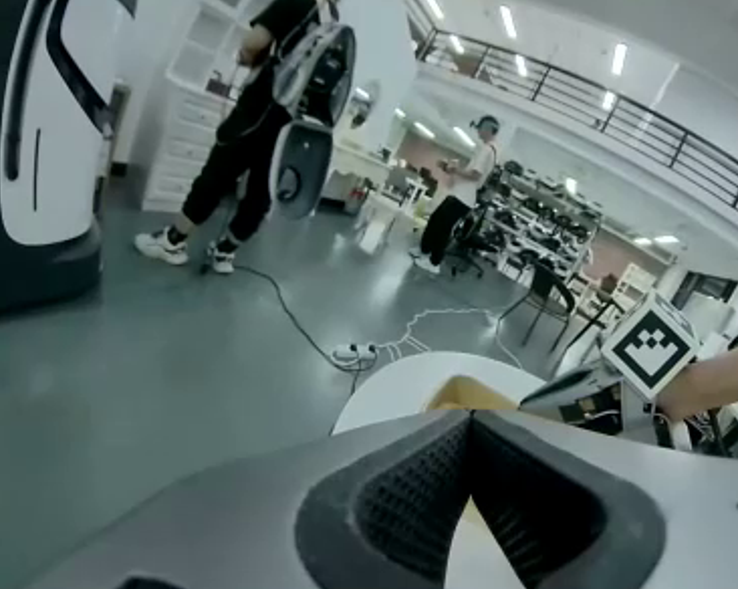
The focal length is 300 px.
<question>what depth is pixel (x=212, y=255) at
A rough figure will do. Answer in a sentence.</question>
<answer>It's 1.6 m away.</answer>
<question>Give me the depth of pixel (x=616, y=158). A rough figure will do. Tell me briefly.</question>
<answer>About 3.2 m.</answer>
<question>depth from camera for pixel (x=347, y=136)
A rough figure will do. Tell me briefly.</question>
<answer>Around 3.1 m.</answer>
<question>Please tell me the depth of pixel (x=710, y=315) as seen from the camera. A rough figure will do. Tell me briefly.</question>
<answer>Approximately 3.3 m.</answer>
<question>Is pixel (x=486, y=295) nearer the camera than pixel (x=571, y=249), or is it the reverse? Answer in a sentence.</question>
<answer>The nearer one is pixel (x=486, y=295).</answer>
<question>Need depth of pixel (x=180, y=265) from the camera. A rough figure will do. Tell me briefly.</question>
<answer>Roughly 1.5 m from the viewpoint.</answer>
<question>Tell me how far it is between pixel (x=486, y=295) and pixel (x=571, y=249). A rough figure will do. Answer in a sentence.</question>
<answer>It comes to 2.2 m.</answer>
